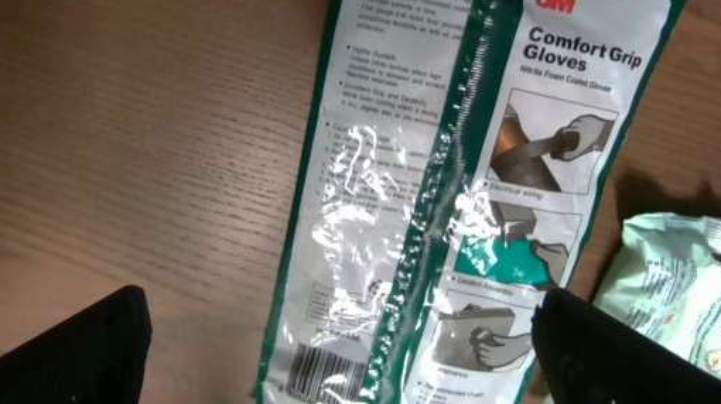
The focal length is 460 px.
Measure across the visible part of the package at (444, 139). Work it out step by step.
Physical span ≈ 12.9 cm
Edge pixels: (310, 114), (605, 171)
Apparent span = √((605 − 310)² + (171 − 114)²) = 300 px
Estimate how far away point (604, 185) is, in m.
0.212
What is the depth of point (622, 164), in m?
0.208
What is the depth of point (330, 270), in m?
0.214
